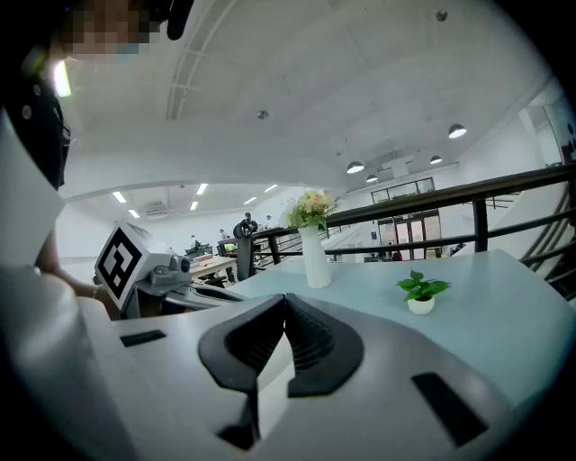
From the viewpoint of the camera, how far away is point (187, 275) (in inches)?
5.90

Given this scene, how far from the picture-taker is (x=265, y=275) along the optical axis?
2.453ft

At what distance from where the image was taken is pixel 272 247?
1.246 m

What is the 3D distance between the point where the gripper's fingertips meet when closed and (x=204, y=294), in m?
0.110

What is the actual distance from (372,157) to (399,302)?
19.530 ft

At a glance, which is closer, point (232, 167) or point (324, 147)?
point (232, 167)

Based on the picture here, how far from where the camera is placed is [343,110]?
103.51 inches

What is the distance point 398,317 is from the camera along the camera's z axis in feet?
0.743

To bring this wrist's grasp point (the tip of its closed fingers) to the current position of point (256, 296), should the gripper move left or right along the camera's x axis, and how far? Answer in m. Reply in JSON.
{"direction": "left", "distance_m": 0.126}

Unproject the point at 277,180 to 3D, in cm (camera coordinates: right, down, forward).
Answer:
(-28.5, -125.8, 353.7)

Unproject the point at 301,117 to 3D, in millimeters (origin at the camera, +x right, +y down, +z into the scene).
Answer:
(307, -2634, 2735)

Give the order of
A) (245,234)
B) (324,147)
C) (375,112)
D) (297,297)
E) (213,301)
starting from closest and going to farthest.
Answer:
(297,297) → (213,301) → (245,234) → (375,112) → (324,147)

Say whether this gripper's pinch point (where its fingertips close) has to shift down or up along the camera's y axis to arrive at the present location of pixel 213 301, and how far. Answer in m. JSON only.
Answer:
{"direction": "down", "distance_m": 0.022}

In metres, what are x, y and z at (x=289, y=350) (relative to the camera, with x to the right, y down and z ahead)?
(0.002, 0.264, 0.232)

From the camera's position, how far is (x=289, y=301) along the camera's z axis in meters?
0.095

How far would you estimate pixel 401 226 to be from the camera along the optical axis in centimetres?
484.0

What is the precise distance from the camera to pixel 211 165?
94.17 inches

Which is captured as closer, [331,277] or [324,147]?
[331,277]

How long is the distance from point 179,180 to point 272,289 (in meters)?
2.643

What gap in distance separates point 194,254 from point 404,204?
12.205 ft

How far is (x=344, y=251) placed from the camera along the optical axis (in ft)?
2.602

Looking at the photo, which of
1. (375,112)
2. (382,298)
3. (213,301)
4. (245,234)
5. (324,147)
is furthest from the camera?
(324,147)

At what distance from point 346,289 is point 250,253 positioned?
0.826m

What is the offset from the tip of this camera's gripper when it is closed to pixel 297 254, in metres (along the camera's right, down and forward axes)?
(0.080, 0.162, 0.959)

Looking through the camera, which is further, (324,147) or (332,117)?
(324,147)

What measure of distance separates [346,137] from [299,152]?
1.581m

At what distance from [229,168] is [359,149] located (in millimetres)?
4309
